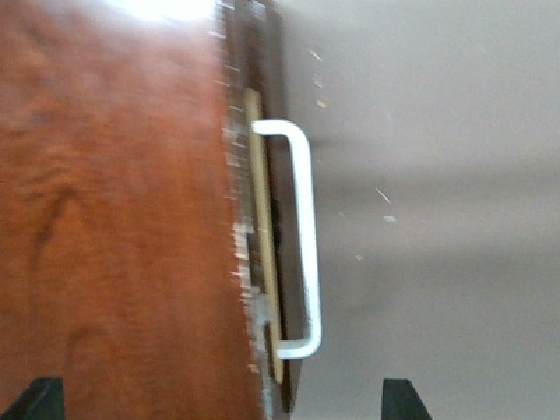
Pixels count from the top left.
Q1. closest to cam between the surface at <21, 335> and the surface at <363, 249>?
A1. The surface at <21, 335>, it seems.

Q2. How much further away from here is the white bar handle at <307, 237> than the surface at <102, 74>?
A2. 6.7 cm more distance.

Q3. Is the surface at <314, 360> nearer the camera than the surface at <217, 236>, or is it the reverse?
A3. The surface at <217, 236> is closest.

